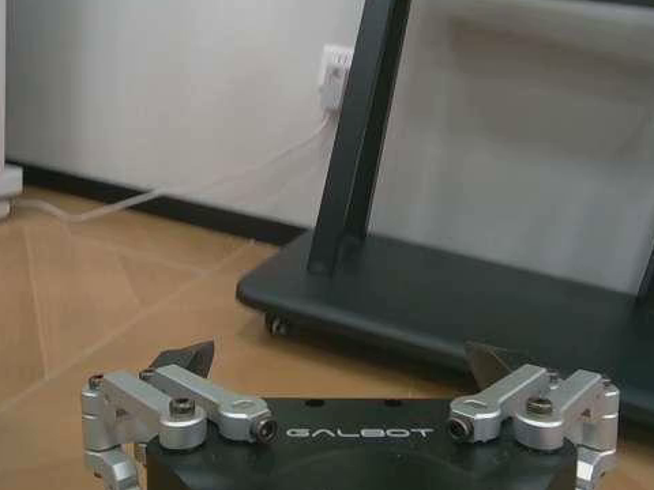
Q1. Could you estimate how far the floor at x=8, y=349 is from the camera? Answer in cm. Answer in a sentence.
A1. Measured from the camera, the floor at x=8, y=349 is 64.8 cm away.

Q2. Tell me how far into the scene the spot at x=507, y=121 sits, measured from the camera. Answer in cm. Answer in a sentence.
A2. The z-distance from the camera to the spot at x=507, y=121 is 101.3 cm.

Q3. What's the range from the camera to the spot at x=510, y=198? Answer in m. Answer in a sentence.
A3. The spot at x=510, y=198 is at a depth of 1.047 m.

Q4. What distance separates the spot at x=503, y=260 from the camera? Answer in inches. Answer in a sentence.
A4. Seen from the camera, the spot at x=503, y=260 lies at a depth of 42.5 in.

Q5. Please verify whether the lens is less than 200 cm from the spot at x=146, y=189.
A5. Yep.

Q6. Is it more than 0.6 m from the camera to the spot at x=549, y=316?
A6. Yep.

